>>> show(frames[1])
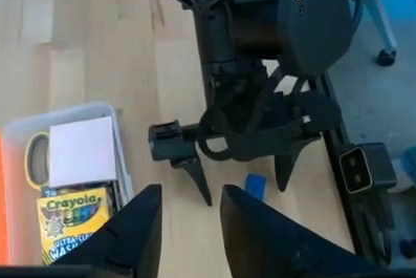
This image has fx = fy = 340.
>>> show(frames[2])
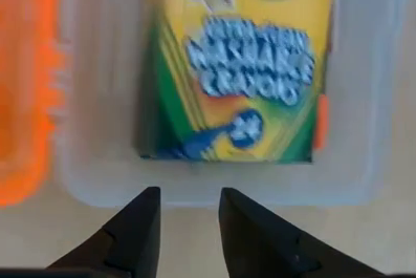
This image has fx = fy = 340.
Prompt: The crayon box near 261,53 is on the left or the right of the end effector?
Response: I'd say right.

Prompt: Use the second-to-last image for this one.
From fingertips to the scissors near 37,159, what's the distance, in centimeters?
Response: Distance is 33.0 centimetres.

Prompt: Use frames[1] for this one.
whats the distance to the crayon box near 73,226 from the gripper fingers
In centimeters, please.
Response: Close to 25.5 centimetres.

